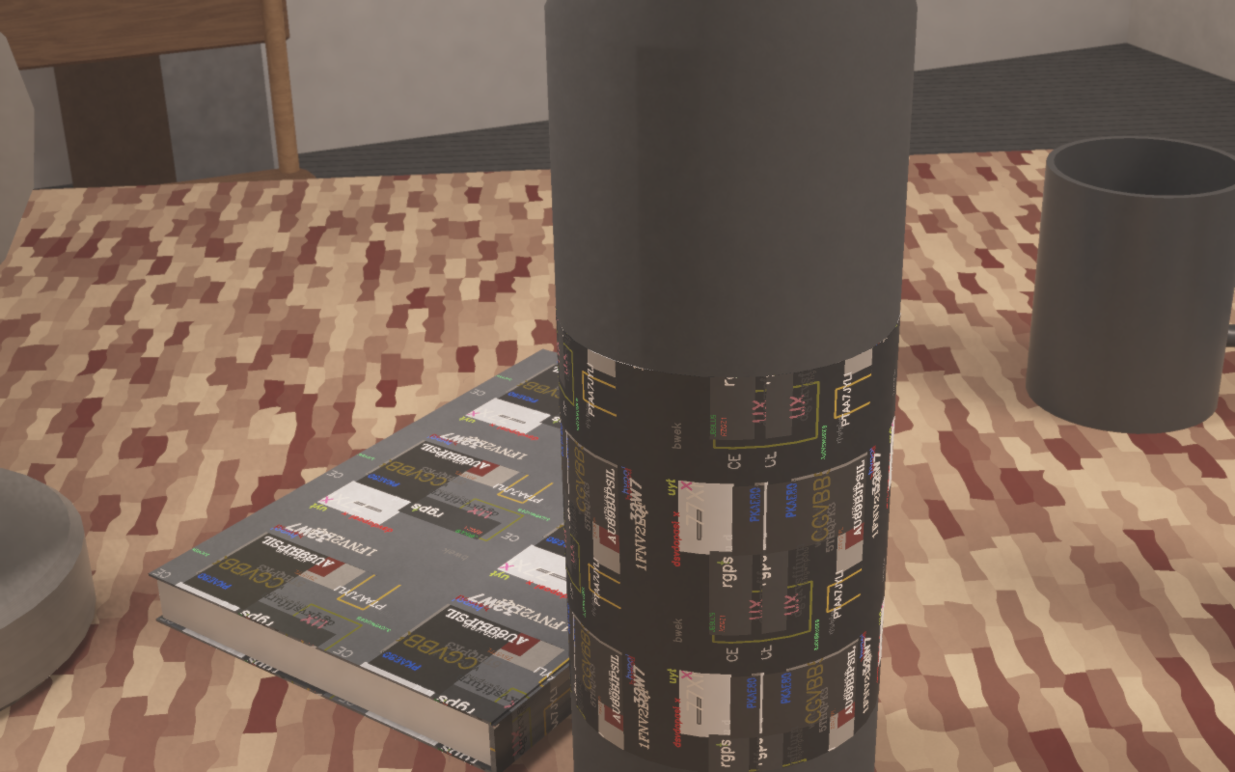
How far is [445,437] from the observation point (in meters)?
0.668

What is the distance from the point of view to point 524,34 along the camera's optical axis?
13.215 ft

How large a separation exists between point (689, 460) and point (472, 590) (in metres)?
0.180

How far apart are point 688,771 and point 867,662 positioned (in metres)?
0.056

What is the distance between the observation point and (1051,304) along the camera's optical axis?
70.4 centimetres

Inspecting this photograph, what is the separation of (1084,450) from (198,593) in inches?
13.95

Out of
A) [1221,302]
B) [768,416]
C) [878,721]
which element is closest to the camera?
[768,416]

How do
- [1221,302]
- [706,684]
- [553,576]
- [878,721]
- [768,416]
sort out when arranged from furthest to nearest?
1. [1221,302]
2. [553,576]
3. [878,721]
4. [706,684]
5. [768,416]

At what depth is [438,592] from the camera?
565mm

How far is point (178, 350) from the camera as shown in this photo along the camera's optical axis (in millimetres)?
796

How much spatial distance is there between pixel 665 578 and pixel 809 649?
43mm

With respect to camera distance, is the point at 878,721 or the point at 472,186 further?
the point at 472,186

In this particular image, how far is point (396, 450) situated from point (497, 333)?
0.523 feet

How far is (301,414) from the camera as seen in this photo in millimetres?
733

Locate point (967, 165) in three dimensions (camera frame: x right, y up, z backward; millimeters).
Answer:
(211, 133, -1020)

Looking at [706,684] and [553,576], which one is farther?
[553,576]

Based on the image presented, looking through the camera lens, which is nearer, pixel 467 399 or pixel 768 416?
pixel 768 416

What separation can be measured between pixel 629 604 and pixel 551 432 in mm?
241

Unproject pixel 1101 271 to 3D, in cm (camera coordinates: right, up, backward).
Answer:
(19.4, 4.6, -67.8)

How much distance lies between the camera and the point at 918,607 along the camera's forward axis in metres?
0.587

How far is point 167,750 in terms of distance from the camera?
52.3cm

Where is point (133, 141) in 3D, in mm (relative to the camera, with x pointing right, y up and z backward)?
(-995, 503, -3483)

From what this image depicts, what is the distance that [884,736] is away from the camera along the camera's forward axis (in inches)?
20.56
